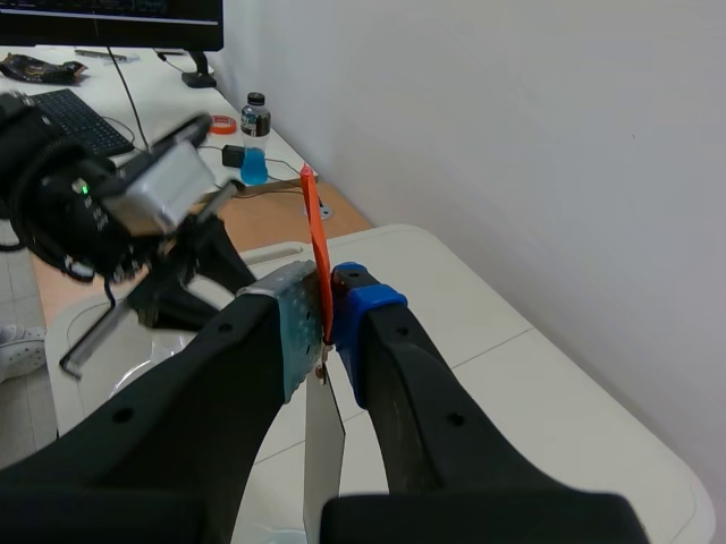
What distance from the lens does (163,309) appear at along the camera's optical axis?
0.274 meters

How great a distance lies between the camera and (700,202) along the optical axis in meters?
0.518

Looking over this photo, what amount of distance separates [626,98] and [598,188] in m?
0.121

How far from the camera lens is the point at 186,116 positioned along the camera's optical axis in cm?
133.4

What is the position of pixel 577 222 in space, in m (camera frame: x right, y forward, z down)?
(0.308, 0.653, -0.069)

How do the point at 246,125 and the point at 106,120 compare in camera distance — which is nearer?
the point at 246,125

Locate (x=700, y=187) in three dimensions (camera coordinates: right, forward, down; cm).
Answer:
(38.8, 51.4, -9.7)

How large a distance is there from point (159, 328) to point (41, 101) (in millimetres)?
1321

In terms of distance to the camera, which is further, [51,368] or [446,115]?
[446,115]

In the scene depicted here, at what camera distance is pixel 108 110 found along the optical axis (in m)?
1.270

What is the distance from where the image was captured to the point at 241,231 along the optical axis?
3.252 ft

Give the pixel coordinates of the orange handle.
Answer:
[318, 255]

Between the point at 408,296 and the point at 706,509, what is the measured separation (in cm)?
39.5

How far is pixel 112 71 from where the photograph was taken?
147.0 cm

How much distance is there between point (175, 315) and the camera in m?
0.277

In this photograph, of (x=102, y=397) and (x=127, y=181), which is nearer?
(x=127, y=181)

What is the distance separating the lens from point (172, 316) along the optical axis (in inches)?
10.95

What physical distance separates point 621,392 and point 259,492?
55.6cm
